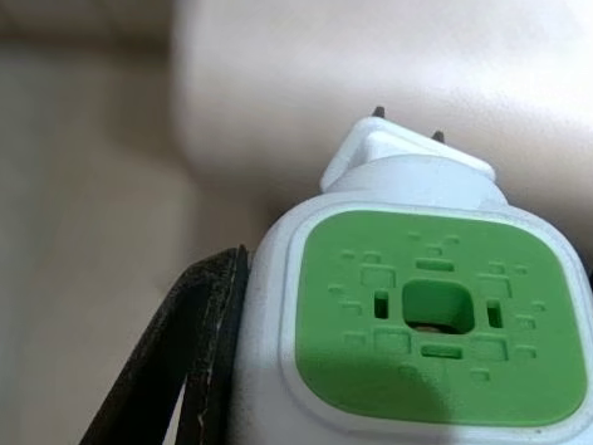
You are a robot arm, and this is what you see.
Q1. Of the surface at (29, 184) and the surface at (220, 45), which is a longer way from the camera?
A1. the surface at (29, 184)

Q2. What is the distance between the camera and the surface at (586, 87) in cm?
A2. 29.4cm

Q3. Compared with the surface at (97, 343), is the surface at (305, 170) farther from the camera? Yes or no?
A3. no

